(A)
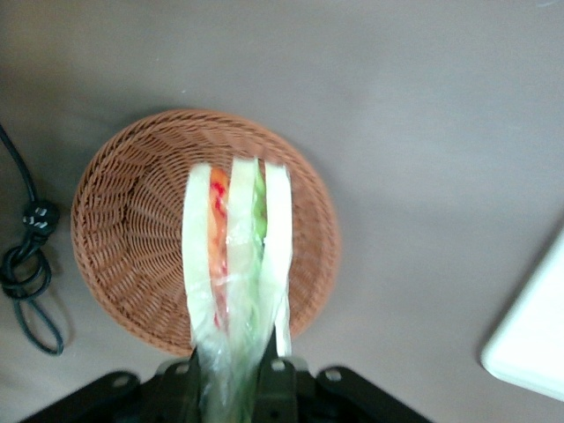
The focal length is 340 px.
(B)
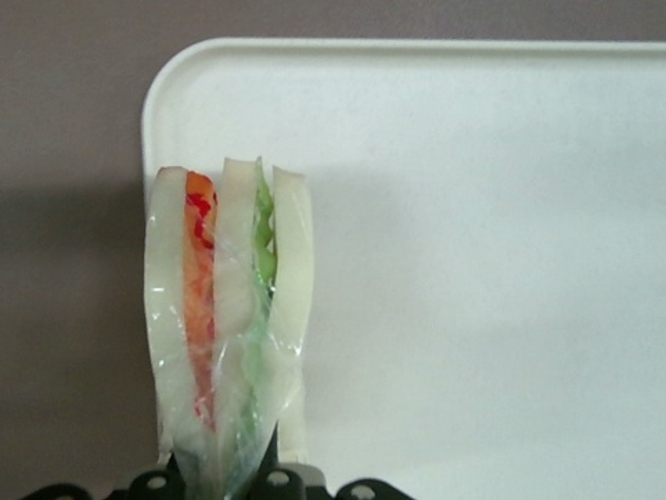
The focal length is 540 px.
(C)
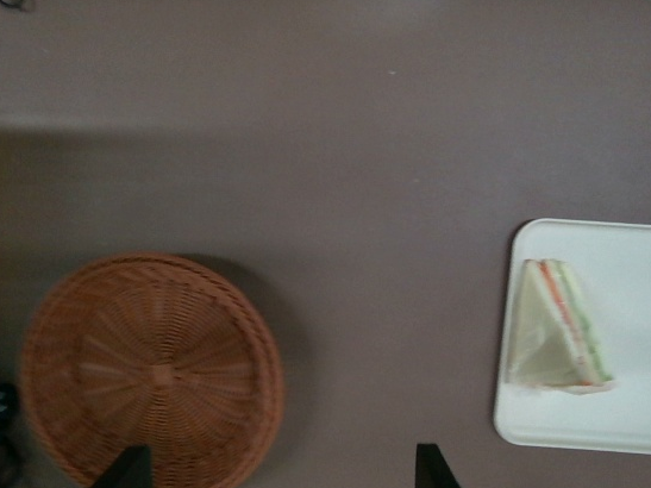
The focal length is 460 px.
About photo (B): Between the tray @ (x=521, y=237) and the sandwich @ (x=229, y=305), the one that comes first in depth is the sandwich.
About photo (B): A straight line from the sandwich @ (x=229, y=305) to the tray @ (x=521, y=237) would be 157 millimeters long.
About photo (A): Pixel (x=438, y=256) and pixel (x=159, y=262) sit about 334 millimeters from each other.
